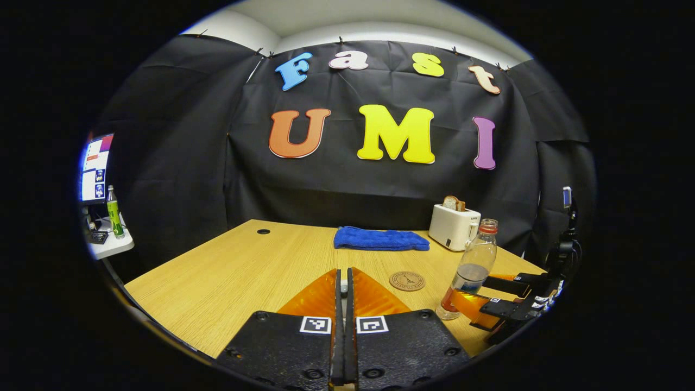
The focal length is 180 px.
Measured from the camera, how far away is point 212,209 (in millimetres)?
672

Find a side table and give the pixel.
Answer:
[111, 244]

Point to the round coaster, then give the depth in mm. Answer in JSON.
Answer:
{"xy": [407, 281], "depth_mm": 351}

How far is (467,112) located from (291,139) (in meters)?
0.901

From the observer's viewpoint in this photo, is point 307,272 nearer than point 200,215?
Yes

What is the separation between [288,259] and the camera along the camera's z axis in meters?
0.424

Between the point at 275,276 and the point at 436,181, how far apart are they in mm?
701

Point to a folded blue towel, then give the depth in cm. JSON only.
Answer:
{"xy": [380, 239], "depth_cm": 57.2}

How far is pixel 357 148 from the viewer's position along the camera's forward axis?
71.6cm

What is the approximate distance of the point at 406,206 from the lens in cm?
70.2

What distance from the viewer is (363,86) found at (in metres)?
0.689

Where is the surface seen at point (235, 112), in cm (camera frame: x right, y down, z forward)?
(-62.4, -55.9, 71.2)

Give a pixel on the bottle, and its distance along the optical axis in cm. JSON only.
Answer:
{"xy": [476, 261], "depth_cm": 17.1}

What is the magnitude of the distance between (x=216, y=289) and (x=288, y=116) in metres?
0.853

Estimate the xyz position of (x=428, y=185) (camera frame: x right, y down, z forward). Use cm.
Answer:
(34.7, -6.8, 67.4)

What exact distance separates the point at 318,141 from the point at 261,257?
58.5 cm

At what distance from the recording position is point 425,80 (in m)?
0.638

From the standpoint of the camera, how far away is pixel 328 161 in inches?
28.62

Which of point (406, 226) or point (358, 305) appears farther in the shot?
point (406, 226)

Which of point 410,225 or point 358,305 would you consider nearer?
point 358,305

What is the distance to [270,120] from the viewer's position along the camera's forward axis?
29.55 inches
